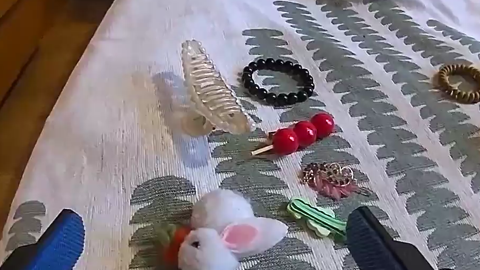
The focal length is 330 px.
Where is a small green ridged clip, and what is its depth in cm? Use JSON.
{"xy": [316, 219], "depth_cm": 18.8}
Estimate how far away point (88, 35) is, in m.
1.29
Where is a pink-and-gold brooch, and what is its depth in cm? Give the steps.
Position in the image: (330, 179)
Edge pixels: (336, 162), (336, 200)
Apparent size = 200 - 162 = 38 px
Physical size ≈ 2.5 cm
Depth = focal length · physical size / apparent size = 330 · 2.5 / 38 = 21.7 cm
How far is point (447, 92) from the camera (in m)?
0.25
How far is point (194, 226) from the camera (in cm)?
16.9
